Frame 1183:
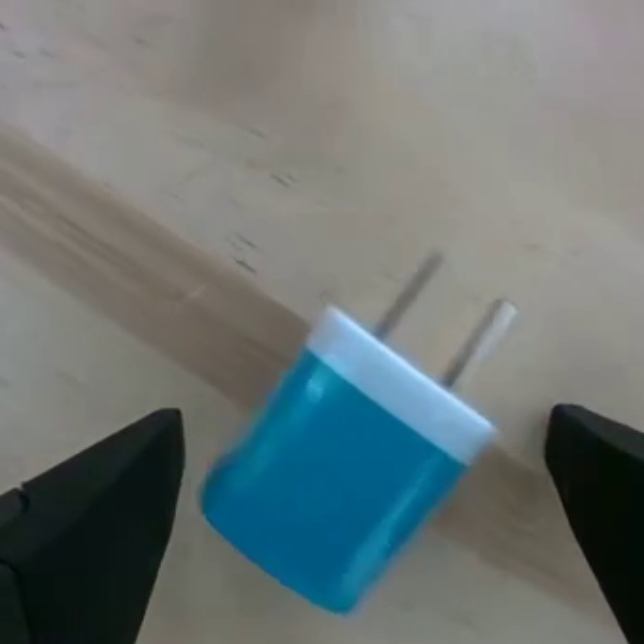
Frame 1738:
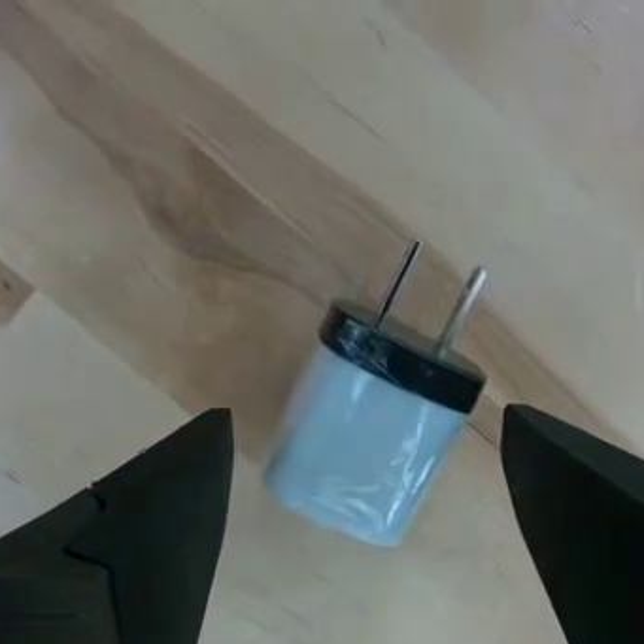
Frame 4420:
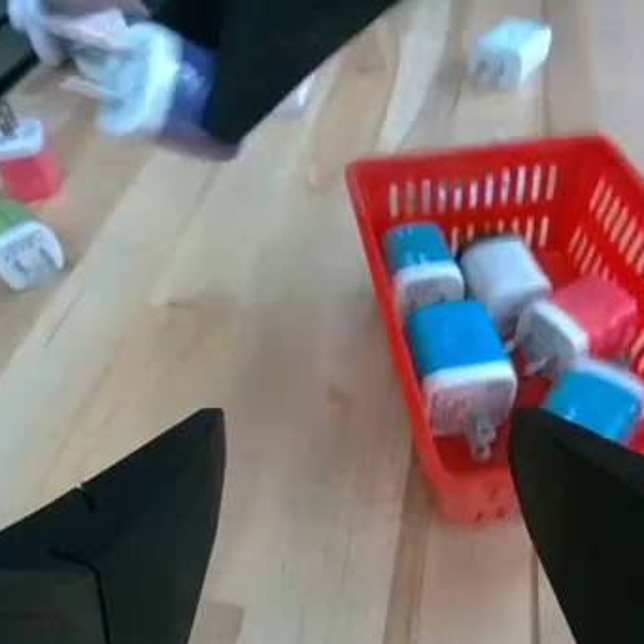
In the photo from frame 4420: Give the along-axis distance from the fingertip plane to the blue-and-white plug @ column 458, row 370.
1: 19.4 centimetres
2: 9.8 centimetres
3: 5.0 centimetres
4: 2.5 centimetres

2: 9.8 centimetres

